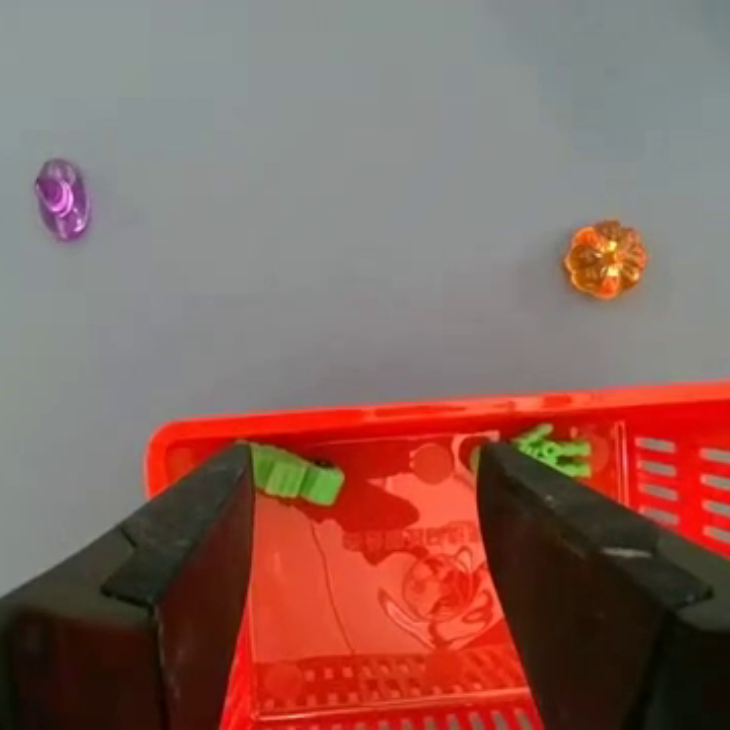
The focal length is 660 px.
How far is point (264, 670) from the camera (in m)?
0.202
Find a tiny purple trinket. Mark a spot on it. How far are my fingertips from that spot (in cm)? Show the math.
Where the fingertips would meet: pixel (374, 475), depth ≈ 10.9 cm
Tiny purple trinket: pixel (61, 191), depth ≈ 19.6 cm
Ahead = object depth − fingertip depth = 19.6 − 10.9 = 8.7 cm
Right of the fingertips ≈ -8.5 cm
Down from the fingertips ≈ -7.0 cm
Total distance = √(ahead² + right² + down²) = √(8.7² + (-8.5)² + (-7.0)²) = 14.0 cm
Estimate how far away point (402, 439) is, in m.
0.202
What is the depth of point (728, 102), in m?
0.212
